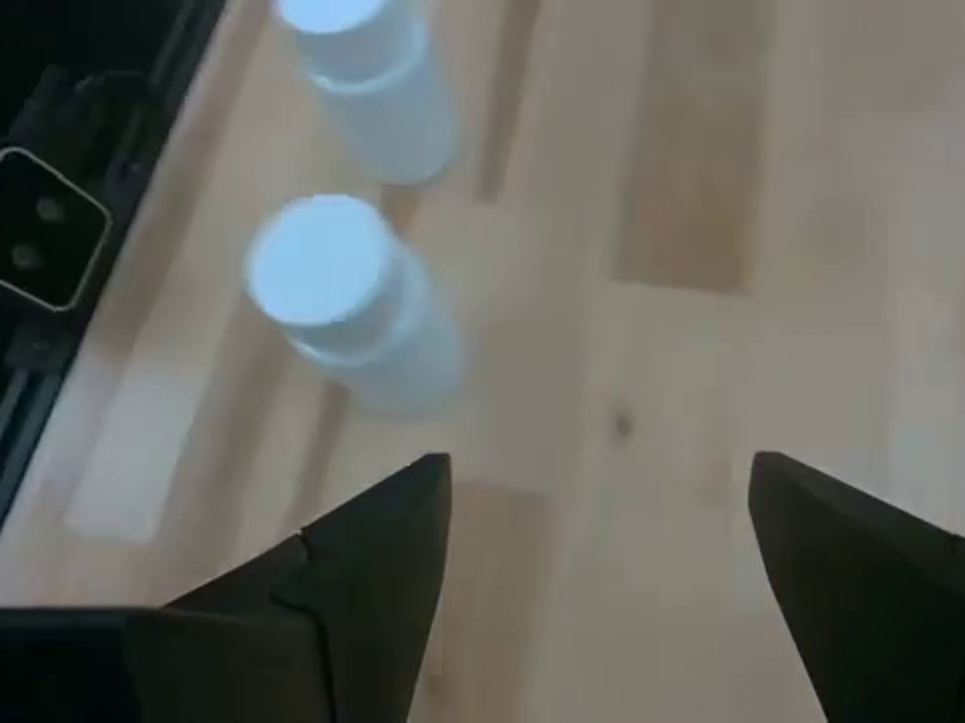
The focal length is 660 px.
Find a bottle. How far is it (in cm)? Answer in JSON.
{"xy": [362, 39], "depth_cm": 18.3}
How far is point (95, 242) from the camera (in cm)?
23.3
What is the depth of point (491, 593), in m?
0.192
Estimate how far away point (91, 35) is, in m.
0.284
